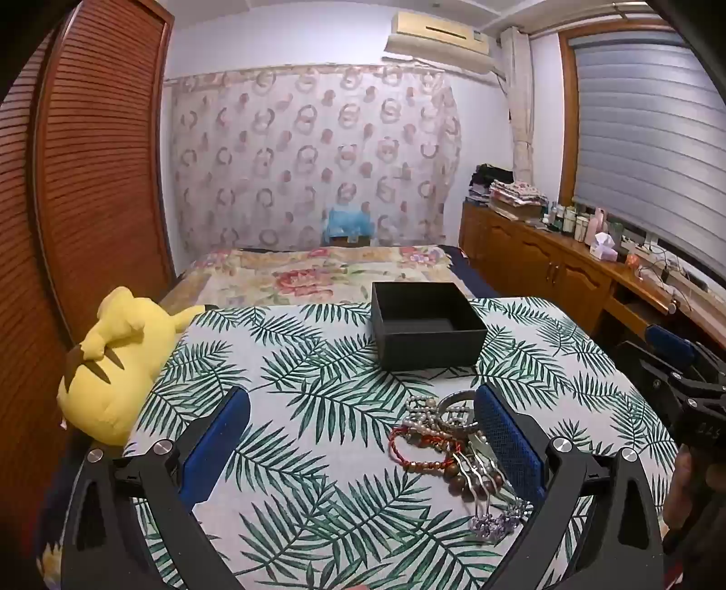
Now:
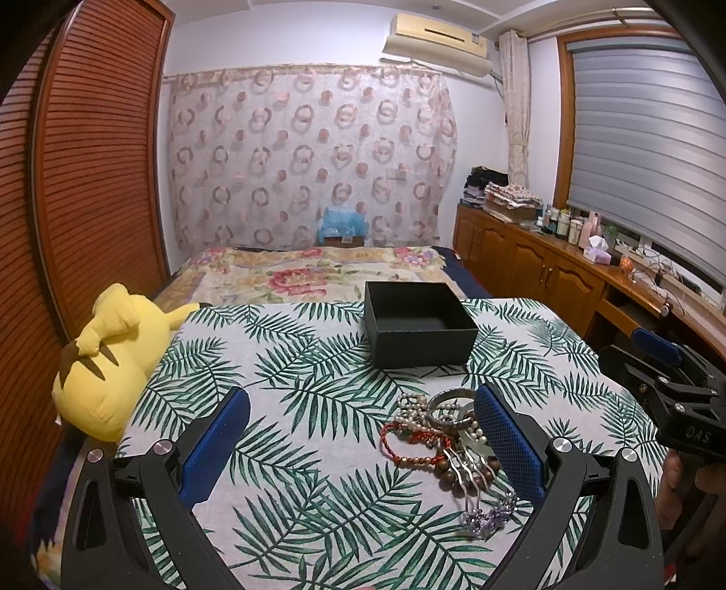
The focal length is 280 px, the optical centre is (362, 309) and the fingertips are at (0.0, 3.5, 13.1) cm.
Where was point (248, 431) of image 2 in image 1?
[254, 436]
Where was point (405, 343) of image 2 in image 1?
[413, 345]
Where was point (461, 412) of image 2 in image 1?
[471, 414]
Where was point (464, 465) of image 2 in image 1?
[474, 469]
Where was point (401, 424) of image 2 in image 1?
[410, 427]
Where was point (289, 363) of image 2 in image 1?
[295, 366]
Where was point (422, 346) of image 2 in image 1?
[430, 347]
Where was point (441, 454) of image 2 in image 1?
[451, 458]
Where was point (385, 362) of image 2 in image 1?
[393, 364]
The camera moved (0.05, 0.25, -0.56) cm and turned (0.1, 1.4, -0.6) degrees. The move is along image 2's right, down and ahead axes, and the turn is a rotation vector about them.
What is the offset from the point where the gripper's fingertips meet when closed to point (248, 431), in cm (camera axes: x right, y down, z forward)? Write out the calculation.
Same point in image 1: (254, 436)
Lens distortion: too large to triangulate
Estimated depth ≈ 24.3 cm
Right of the camera ≈ -11.4 cm
Down from the camera ≈ 12.2 cm
Offset = (right, down, depth) - fingertips = (-11.4, 12.2, 24.3) - (0.0, 3.5, 13.1) = (-11.4, 8.7, 11.2) cm
Between the fingers? no
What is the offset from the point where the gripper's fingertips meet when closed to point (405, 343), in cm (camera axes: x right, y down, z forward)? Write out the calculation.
Same point in image 1: (413, 345)
Lens distortion: small
Corrected for the turn = (413, 345) rotated by (-0.1, -1.4, 0.6) degrees = (406, 346)
Parallax in y = 346 - 343 = 3 px, too small to triangulate
Estimated depth ≈ 31.4 cm
Right of the camera = (x - centre x) * depth / focal length = (405 - 362) * 31.4 / 280 = 4.8 cm
Down from the camera = (y - centre y) * depth / focal length = (343 - 309) * 31.4 / 280 = 3.8 cm
Offset = (right, down, depth) - fingertips = (4.8, 3.8, 31.4) - (0.0, 3.5, 13.1) = (4.8, 0.3, 18.3) cm
Between the fingers? no
